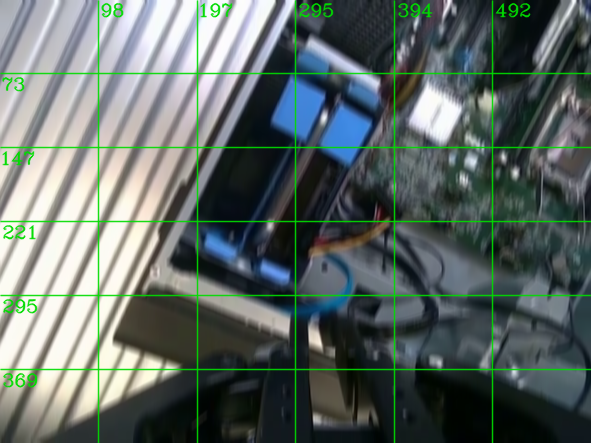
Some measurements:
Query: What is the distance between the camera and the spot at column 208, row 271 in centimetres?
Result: Approx. 18.2 cm
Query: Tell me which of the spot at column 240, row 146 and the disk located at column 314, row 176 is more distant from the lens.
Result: The spot at column 240, row 146
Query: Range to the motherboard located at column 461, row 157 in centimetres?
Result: Approx. 35.8 cm
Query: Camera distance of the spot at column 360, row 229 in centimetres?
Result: Approx. 20.2 cm
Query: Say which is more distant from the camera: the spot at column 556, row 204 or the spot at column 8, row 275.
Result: The spot at column 556, row 204
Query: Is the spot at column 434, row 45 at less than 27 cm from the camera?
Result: No
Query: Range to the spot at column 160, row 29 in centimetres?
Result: Approx. 31.9 cm
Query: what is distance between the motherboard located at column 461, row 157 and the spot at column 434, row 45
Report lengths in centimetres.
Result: Approx. 10.9 cm
